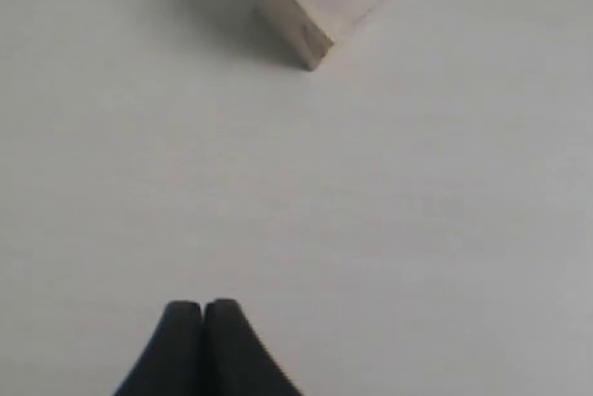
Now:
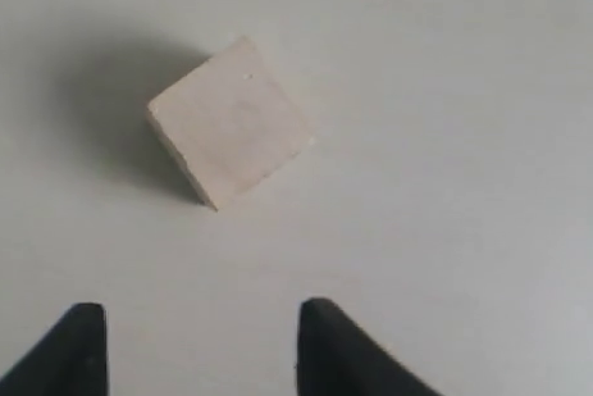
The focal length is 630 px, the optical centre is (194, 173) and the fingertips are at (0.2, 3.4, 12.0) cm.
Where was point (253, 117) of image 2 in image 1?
out of view
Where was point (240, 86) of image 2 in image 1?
out of view
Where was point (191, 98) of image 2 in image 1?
out of view
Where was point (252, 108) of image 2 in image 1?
out of view
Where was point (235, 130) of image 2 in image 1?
out of view
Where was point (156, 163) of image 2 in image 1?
[265, 40]
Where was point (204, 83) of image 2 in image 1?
out of view
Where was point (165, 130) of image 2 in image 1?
out of view
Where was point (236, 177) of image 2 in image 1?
[344, 13]
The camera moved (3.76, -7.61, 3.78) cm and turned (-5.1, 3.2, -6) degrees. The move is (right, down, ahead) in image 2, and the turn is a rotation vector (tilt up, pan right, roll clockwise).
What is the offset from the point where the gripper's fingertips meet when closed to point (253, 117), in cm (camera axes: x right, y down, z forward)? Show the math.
In image 1: out of view, so can't triangulate
Estimated depth ≈ 19.9 cm
Right of the camera = (x - centre x) · depth / focal length = (253 - 194) · 19.9 / 630 = 1.9 cm
Down from the camera = (y - centre y) · depth / focal length = (117 - 173) · 19.9 / 630 = -1.8 cm
Offset = (right, down, depth) - fingertips = (1.9, -1.8, 19.9) - (0.2, 3.4, 12.0) = (1.7, -5.2, 7.9) cm
Would the fingertips close on that exact spot? no
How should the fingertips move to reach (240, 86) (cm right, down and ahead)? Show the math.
In image 1: out of view, so can't triangulate
Estimated depth ≈ 19.9 cm
Right of the camera = (x - centre x) · depth / focal length = (240 - 194) · 19.9 / 630 = 1.5 cm
Down from the camera = (y - centre y) · depth / focal length = (86 - 173) · 19.9 / 630 = -2.7 cm
Offset = (right, down, depth) - fingertips = (1.5, -2.7, 19.9) - (0.2, 3.4, 12.0) = (1.3, -6.1, 7.9) cm
Would the fingertips close on that exact spot? no
